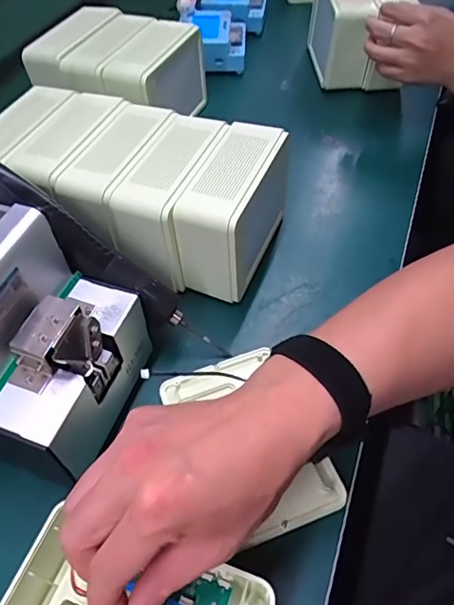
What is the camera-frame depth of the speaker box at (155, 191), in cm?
44.5
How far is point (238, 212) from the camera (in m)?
0.42
